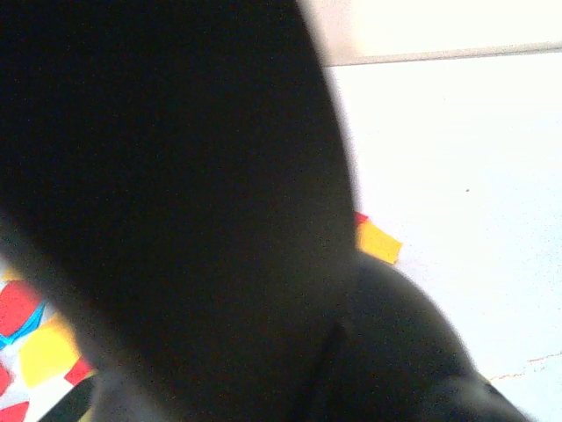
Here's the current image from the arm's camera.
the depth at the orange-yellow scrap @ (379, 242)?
32.3 centimetres.
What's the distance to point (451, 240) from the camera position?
31.4 centimetres.
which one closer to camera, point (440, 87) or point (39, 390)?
Point (39, 390).
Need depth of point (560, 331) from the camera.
25.7 centimetres.
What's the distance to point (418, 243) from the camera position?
31.9 centimetres.
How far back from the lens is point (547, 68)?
42.0 centimetres.
